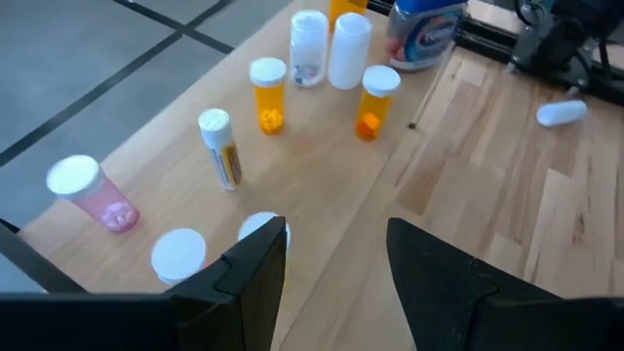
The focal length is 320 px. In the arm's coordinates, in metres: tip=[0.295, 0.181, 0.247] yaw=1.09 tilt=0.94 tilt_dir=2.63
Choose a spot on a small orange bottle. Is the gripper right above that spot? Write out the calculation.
Small orange bottle: at (382, 78)
Where the gripper would land: (315, 337)
Offset right in the picture ≈ 0.041 m
Offset up in the picture ≈ 0.144 m
Picture right, in the arm's axes = (cos(yaw), sin(yaw)) = (cos(1.09), sin(1.09)) = (0.462, 0.887)
Picture up, in the arm's axes = (-sin(yaw), cos(yaw)) = (-0.887, 0.462)
Move = offset right × picture right + offset up × picture up = 0.041 × (0.462, 0.887) + 0.144 × (-0.887, 0.462) = (-0.109, 0.103) m
New position = tip + move = (0.295, 0.181) + (-0.109, 0.103) = (0.186, 0.284) m
Distance to move = √((-0.109)² + 0.103²) = 0.150 m
Lined up (within 0.02 m)? 0.150 ≥ 0.02, so no
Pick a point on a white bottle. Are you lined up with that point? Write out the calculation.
White bottle: at (354, 25)
Where the gripper would land: (315, 337)
Offset right in the picture ≈ 0.025 m
Offset up in the picture ≈ 0.213 m
Picture right, in the arm's axes = (cos(yaw), sin(yaw)) = (cos(1.09), sin(1.09)) = (0.462, 0.887)
Picture up, in the arm's axes = (-sin(yaw), cos(yaw)) = (-0.887, 0.462)
Move = offset right × picture right + offset up × picture up = 0.025 × (0.462, 0.887) + 0.213 × (-0.887, 0.462) = (-0.177, 0.121) m
New position = tip + move = (0.295, 0.181) + (-0.177, 0.121) = (0.118, 0.302) m
Distance to move = √((-0.177)² + 0.121²) = 0.214 m
Lined up (within 0.02 m)? 0.214 ≥ 0.02, so no
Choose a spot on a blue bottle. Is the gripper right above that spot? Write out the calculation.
Blue bottle: at (423, 22)
Where the gripper would land: (315, 337)
Offset right in the picture ≈ 0.088 m
Offset up in the picture ≈ 0.224 m
Picture right, in the arm's axes = (cos(yaw), sin(yaw)) = (cos(1.09), sin(1.09)) = (0.462, 0.887)
Picture up, in the arm's axes = (-sin(yaw), cos(yaw)) = (-0.887, 0.462)
Move = offset right × picture right + offset up × picture up = 0.088 × (0.462, 0.887) + 0.224 × (-0.887, 0.462) = (-0.158, 0.182) m
New position = tip + move = (0.295, 0.181) + (-0.158, 0.182) = (0.137, 0.363) m
Distance to move = √((-0.158)² + 0.182²) = 0.241 m
Lined up (within 0.02 m)? 0.241 ≥ 0.02, so no
